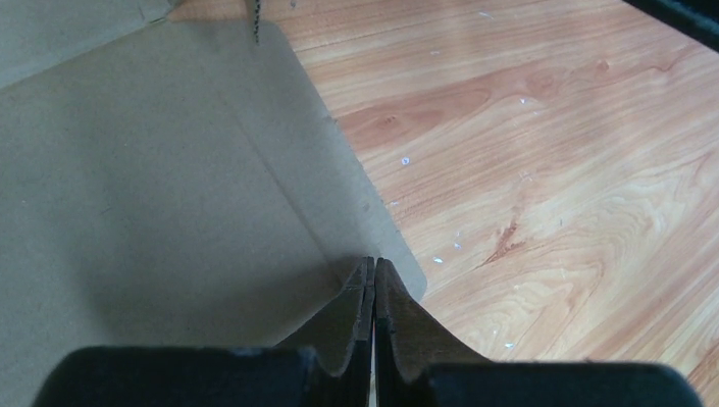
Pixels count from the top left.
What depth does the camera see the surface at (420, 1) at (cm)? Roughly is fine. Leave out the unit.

17

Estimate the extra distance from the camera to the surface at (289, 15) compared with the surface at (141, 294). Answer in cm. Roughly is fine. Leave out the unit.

2

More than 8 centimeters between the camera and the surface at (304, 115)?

Yes.

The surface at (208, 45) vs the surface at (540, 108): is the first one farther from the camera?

No.

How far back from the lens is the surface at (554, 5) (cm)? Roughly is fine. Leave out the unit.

20

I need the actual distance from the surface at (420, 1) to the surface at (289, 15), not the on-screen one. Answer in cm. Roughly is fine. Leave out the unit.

5

